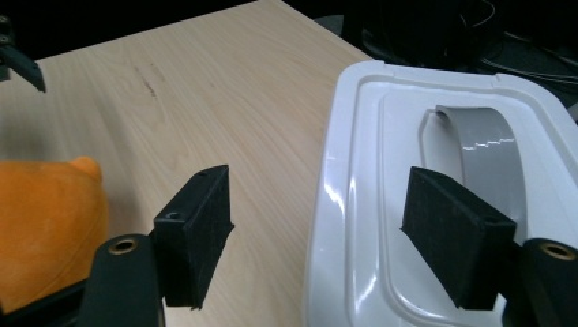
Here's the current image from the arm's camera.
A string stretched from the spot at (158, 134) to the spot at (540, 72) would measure 2.126 metres.
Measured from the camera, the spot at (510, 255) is 0.067 metres away.
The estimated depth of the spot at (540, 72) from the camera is 1.685 metres.
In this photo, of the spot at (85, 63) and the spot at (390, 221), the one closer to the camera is the spot at (390, 221).
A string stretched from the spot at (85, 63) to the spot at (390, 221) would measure 0.544 metres.
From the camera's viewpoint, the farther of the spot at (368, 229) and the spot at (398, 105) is the spot at (398, 105).
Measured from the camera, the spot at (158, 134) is 0.383 metres away.
